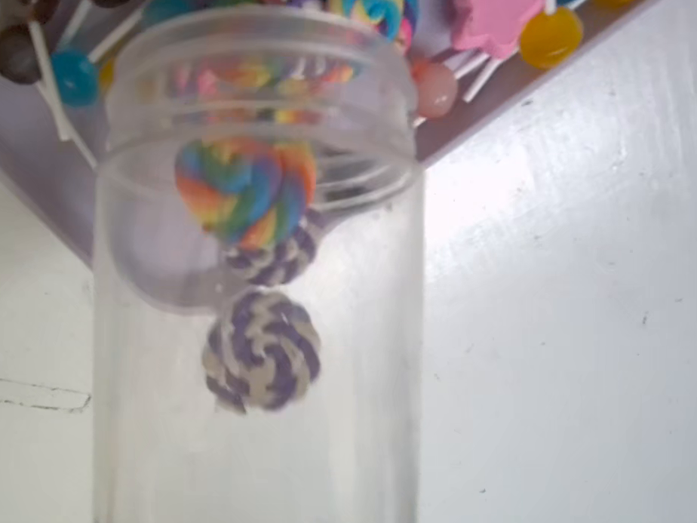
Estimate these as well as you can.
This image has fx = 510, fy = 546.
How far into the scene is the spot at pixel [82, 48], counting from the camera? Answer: approximately 0.139 m
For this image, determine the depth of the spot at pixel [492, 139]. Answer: approximately 0.184 m
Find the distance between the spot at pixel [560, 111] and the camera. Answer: approximately 0.185 m
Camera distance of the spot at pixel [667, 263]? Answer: approximately 0.223 m
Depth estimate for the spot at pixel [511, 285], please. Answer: approximately 0.213 m
